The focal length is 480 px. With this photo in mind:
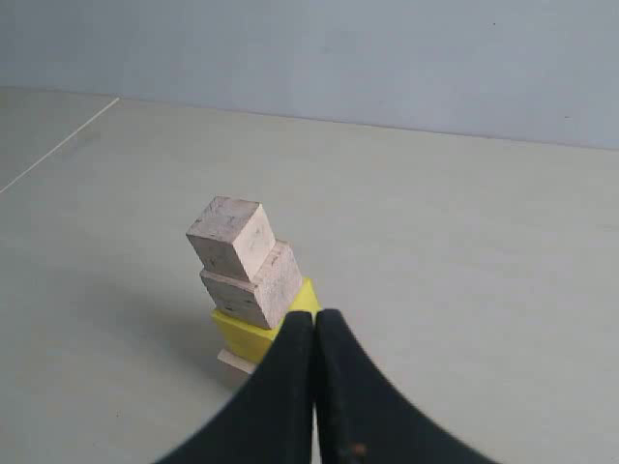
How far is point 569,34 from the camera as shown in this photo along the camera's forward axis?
1.781ft

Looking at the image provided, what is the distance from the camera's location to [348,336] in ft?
0.330

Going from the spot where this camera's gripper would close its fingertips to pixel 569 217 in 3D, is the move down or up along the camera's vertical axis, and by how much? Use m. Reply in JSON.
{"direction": "up", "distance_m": 0.029}

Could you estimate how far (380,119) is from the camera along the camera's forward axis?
29.51 inches

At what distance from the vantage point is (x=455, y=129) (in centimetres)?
70.2

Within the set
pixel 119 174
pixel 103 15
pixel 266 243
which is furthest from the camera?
pixel 103 15

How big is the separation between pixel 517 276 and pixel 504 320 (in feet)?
0.189

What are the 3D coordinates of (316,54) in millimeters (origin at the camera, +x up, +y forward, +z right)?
(238, 716, 14)

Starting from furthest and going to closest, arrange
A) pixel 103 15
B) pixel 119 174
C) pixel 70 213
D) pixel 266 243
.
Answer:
pixel 103 15 > pixel 119 174 > pixel 70 213 > pixel 266 243

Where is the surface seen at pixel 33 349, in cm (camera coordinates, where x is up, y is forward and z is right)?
(-16.0, 56.8, -32.4)

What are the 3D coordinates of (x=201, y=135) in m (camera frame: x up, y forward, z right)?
(0.137, 0.840, -0.187)

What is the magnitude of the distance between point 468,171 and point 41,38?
90.0cm

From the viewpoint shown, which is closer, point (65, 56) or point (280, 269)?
point (280, 269)

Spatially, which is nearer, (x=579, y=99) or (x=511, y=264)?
(x=511, y=264)

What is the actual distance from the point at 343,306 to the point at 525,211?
24.8cm

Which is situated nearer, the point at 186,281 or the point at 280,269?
the point at 280,269

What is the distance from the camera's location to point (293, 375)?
8.6cm

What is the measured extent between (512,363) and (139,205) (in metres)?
0.550

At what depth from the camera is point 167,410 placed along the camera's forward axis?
1.572ft

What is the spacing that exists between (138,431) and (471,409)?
0.314m

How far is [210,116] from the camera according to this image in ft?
2.903

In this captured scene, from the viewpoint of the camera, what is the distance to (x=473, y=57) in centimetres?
61.3

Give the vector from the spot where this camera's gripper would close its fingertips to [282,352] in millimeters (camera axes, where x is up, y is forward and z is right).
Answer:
(6, -26, -6)

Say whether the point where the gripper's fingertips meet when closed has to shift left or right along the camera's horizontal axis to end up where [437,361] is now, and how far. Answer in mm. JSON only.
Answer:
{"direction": "right", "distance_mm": 122}

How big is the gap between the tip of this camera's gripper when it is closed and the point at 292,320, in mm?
15

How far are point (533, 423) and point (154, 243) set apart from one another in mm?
496

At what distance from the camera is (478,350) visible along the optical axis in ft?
1.500
